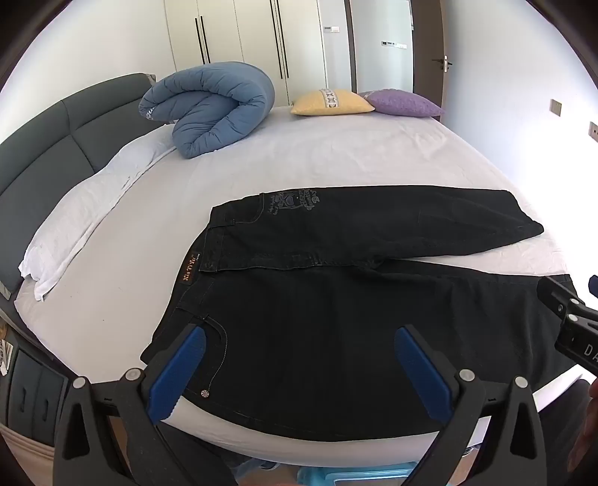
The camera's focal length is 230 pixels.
nearer item, the spot at pixel (113, 319) vs the spot at pixel (325, 65): The spot at pixel (113, 319).
distance between the spot at pixel (117, 276) and the black pants @ (336, 299): 0.492 m.
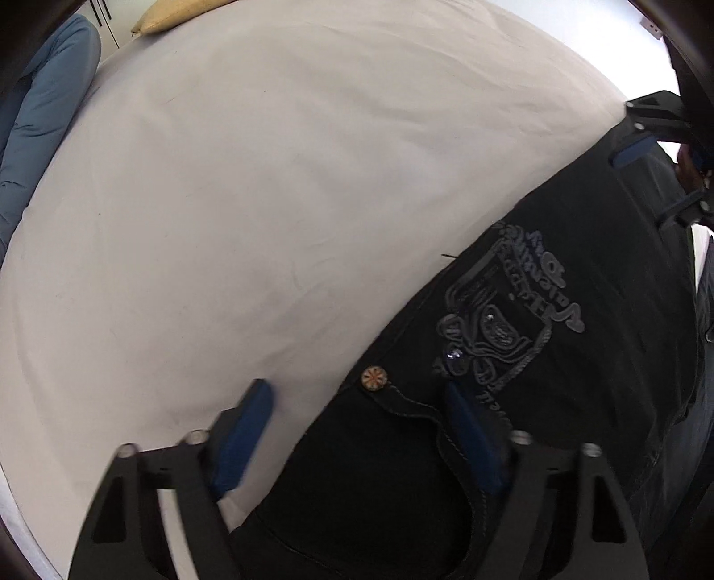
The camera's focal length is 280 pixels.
nearer item, the spot at pixel (467, 366) vs the spot at pixel (199, 451): The spot at pixel (199, 451).
distance between the spot at pixel (337, 136) and the spot at pixel (199, 451): 0.169 m.
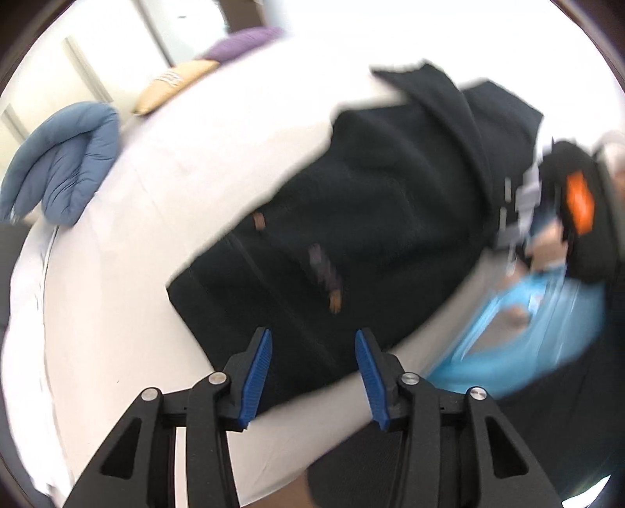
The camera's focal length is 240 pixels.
nearer item, the white bed @ (117, 313) vs the spot at pixel (171, 415): The spot at pixel (171, 415).
distance between the white bed @ (117, 313) and the tan pillow @ (176, 86): 1.057 m.
